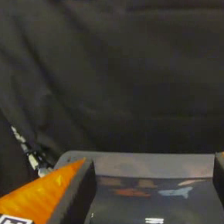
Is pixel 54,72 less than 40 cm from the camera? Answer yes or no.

No.

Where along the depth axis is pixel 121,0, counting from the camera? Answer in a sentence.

From where the picture was taken, pixel 121,0 is about 55.2 cm away.

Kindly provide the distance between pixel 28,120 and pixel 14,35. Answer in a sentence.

Pixel 28,120 and pixel 14,35 sit about 35.0 cm from each other.

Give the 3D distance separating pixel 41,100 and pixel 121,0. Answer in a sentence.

The vector from pixel 41,100 to pixel 121,0 has a length of 48.0 cm.

